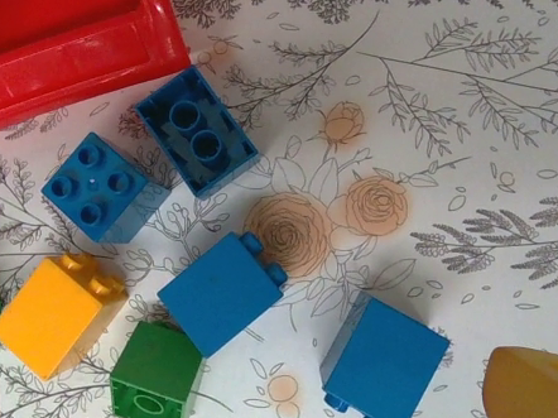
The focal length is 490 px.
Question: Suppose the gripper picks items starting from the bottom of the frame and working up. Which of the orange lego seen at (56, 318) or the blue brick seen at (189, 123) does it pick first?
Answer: The orange lego.

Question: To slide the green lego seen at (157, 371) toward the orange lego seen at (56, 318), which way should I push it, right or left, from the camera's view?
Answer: Left.

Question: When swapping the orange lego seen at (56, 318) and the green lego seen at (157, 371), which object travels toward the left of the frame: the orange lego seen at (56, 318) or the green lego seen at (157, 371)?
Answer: The green lego.

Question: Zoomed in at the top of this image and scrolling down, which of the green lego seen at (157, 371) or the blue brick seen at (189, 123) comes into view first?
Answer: The blue brick.

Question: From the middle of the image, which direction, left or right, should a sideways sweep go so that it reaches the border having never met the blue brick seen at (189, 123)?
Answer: Right.

